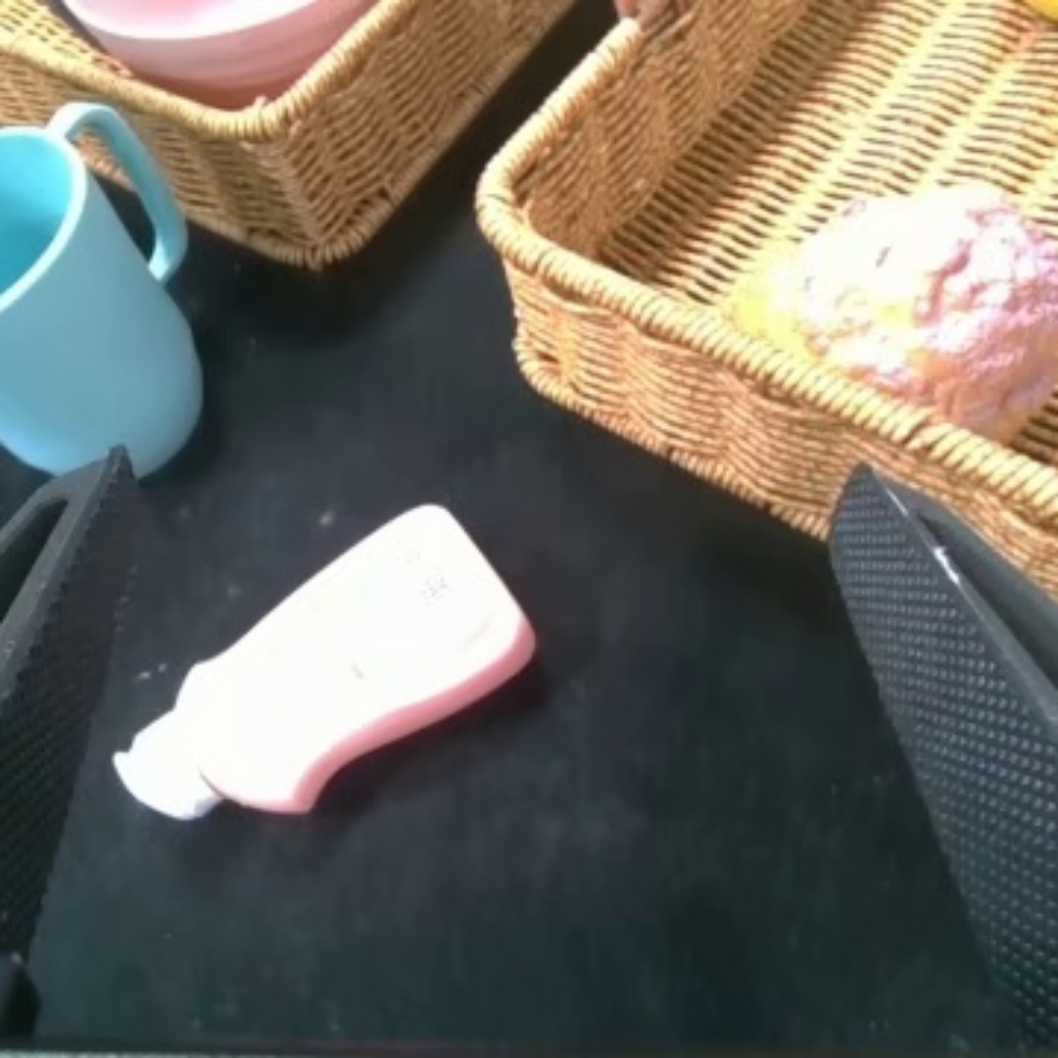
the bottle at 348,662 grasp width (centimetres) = 4.8
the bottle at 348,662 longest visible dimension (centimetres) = 11.3
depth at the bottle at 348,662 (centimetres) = 25.0
